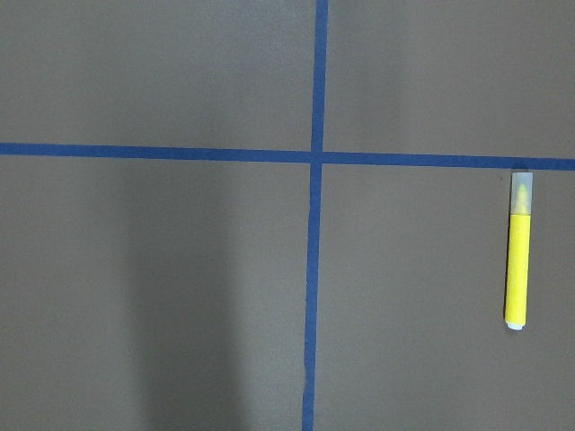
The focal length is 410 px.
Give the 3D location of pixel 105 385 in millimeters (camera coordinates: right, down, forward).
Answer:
(-161, 152, 365)

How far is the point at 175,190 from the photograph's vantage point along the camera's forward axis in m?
0.36

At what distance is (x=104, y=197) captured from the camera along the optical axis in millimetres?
356

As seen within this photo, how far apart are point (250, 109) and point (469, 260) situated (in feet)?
0.76

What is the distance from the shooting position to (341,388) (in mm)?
366

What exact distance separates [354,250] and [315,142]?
100mm

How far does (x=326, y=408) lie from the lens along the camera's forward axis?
36.7cm

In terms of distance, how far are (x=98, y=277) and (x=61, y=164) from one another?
0.333 feet

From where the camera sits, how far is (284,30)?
35.0 cm

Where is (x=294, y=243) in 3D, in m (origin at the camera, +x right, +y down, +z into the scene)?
(0.006, 0.026, 0.360)

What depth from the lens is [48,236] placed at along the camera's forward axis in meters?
0.36

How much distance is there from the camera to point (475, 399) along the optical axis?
368 millimetres

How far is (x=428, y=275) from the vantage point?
0.36 m

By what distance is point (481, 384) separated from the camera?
1.205 ft

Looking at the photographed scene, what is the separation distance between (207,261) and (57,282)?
0.13m

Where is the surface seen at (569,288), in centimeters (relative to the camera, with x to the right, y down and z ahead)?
(24.8, 6.6, 36.4)

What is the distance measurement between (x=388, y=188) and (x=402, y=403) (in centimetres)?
19.2

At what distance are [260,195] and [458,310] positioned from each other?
0.20m
